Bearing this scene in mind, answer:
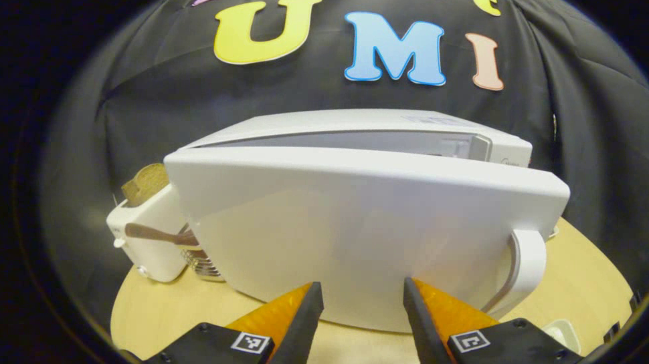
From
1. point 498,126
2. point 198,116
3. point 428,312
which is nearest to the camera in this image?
point 428,312

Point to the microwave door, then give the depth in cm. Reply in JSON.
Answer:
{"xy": [361, 230], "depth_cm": 12.6}

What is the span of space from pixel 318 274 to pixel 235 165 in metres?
0.119

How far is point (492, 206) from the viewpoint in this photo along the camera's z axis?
8.7 centimetres

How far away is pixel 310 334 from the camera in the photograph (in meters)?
0.094

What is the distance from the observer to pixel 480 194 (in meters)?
0.088

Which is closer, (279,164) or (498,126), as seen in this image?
(279,164)

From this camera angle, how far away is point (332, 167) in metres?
0.114

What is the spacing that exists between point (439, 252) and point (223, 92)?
26.88 inches

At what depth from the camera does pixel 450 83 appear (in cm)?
60.9

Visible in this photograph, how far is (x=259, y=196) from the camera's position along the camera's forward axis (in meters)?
0.143

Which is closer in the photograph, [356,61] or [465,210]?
[465,210]

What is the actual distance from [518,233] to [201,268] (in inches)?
16.55

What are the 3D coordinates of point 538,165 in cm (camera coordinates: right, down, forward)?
(98.3, -11.4, 61.5)

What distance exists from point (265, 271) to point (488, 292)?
212 millimetres

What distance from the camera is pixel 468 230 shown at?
0.323 ft

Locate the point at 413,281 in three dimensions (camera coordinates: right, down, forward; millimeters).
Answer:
(60, 79, 125)

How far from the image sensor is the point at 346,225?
0.420ft
